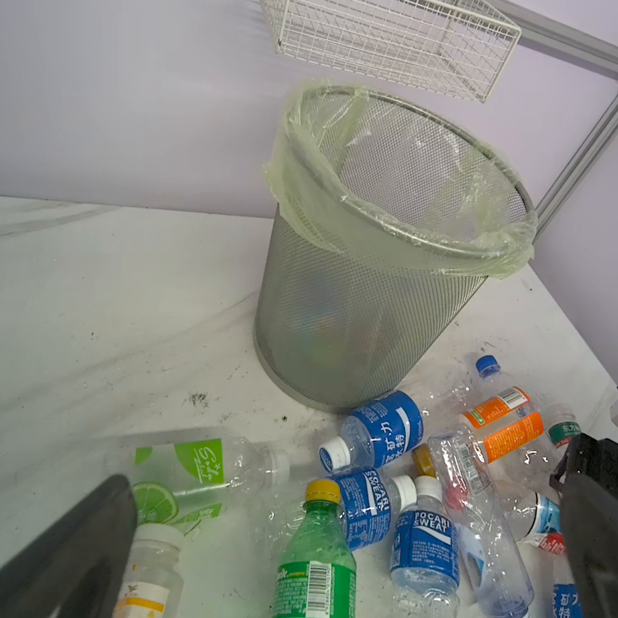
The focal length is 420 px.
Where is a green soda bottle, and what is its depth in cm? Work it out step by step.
Position in the image: (314, 583)
Edge pixels: (280, 560), (355, 562)
Span in the image = √((355 − 280)² + (562 − 560)²) = 75 px
Physical span ≈ 5.7 cm
Depth = focal length × physical span / span in the image = 420 × 5.7 / 75 = 31.9 cm
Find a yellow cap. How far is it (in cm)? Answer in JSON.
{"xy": [322, 489], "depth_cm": 36.4}
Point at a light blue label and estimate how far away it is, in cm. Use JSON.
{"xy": [364, 494], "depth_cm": 39.9}
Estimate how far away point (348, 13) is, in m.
0.56
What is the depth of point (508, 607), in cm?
41.6
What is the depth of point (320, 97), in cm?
45.7
